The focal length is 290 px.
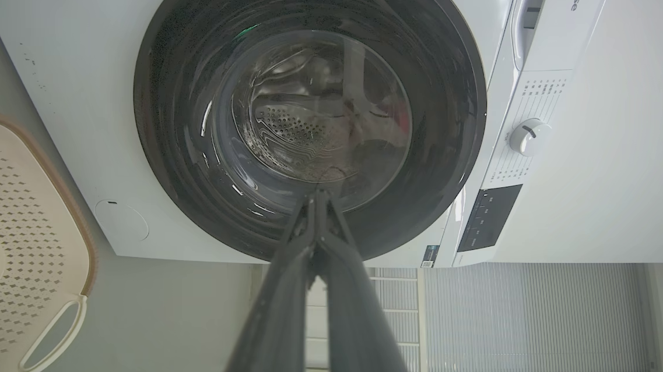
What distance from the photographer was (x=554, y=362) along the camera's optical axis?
6.083ft

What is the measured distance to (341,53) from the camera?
0.407m

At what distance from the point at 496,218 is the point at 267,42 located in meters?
0.508

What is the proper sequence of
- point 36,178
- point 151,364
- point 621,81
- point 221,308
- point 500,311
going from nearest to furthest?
1. point 36,178
2. point 621,81
3. point 151,364
4. point 221,308
5. point 500,311

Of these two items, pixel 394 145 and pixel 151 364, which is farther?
pixel 151 364

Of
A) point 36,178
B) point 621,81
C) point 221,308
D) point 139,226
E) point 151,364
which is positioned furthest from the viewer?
point 221,308

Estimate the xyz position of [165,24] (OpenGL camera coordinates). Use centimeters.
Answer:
(-20.1, 19.6, -33.2)

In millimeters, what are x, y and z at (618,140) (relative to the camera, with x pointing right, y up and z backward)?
(521, 82, -512)

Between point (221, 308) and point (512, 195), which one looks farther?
point (221, 308)

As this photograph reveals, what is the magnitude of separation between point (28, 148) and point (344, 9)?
1.388 feet

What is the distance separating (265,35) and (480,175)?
0.401 metres

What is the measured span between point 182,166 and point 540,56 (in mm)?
538

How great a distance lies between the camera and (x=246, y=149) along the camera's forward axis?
0.517m

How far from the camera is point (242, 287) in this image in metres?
1.570

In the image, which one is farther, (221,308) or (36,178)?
(221,308)

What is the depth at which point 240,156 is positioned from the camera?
1.659ft

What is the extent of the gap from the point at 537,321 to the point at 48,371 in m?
2.391

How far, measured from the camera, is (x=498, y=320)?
6.330 feet

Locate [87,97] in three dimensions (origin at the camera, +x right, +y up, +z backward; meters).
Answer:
(-0.377, 0.137, -0.417)

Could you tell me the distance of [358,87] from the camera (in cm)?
43.6

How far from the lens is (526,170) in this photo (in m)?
0.499

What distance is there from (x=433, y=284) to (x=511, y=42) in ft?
6.468

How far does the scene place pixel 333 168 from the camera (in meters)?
0.533
